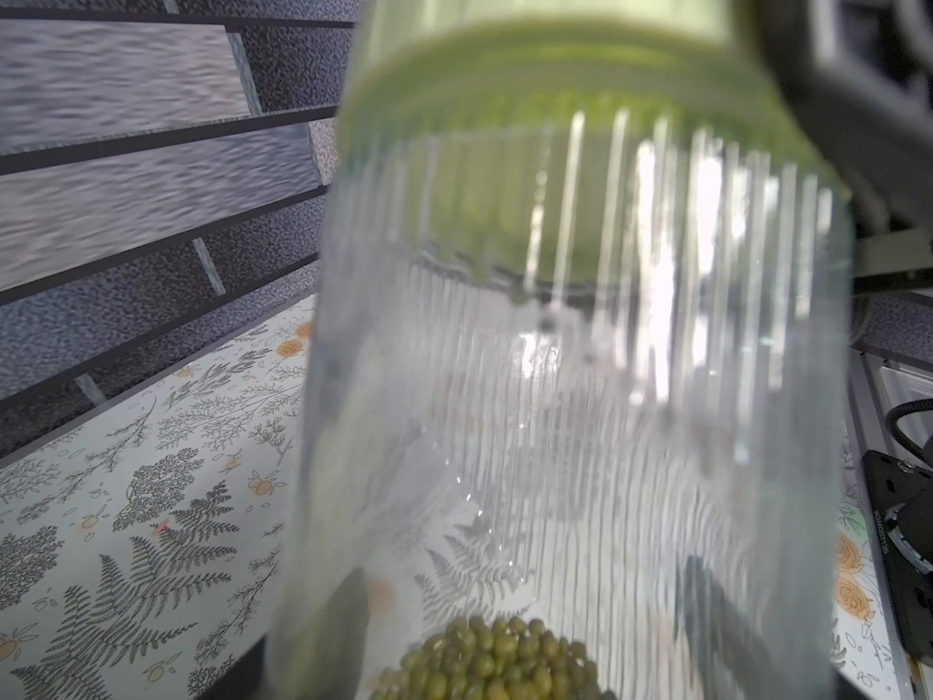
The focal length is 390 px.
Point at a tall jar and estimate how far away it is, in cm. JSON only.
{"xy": [578, 370], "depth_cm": 5.6}
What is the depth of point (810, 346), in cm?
6.1
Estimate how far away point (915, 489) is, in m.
0.398
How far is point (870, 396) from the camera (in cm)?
51.3
